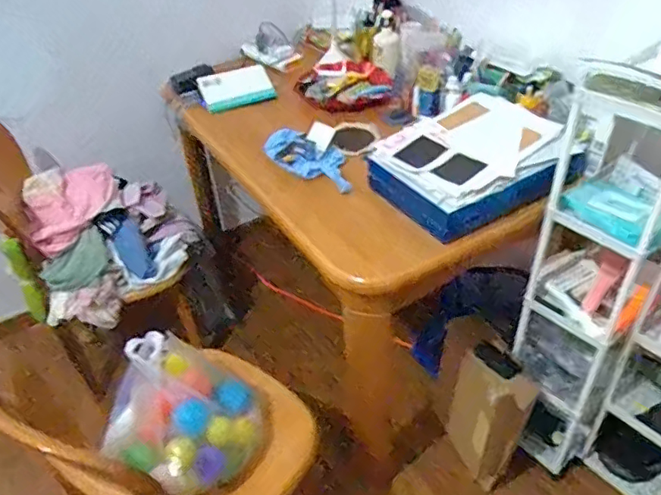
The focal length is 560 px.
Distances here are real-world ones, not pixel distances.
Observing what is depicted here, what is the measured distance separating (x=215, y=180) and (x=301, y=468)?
3.465ft

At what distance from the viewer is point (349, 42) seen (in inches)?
65.19

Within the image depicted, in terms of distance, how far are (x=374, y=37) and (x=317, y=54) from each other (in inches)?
11.91

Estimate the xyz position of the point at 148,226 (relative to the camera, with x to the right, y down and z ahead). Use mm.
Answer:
(-510, -60, 1574)

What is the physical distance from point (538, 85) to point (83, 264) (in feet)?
3.878

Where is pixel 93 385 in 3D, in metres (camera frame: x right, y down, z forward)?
(-0.749, 0.436, 1.767)

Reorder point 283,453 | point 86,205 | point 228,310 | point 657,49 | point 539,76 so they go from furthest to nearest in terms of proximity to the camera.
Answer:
point 228,310
point 86,205
point 539,76
point 283,453
point 657,49

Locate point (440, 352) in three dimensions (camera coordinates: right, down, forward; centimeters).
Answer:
(30.5, 29.1, 157.8)

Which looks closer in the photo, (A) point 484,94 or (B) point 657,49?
(B) point 657,49

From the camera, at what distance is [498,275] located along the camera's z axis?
1.516m

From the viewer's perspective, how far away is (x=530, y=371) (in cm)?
132.9

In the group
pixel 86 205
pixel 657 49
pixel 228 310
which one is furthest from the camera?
pixel 228 310

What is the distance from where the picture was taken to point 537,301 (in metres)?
1.202

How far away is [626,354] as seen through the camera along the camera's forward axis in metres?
1.201

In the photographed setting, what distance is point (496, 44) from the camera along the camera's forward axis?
53.79 inches

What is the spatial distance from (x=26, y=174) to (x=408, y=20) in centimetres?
112.4

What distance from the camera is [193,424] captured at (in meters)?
1.024

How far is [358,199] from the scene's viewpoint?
127.2cm

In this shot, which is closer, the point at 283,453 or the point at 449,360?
the point at 283,453

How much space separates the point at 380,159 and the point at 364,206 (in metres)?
0.174

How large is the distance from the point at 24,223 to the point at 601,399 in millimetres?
1531

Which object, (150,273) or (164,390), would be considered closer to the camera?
(164,390)

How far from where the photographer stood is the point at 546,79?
1238 mm
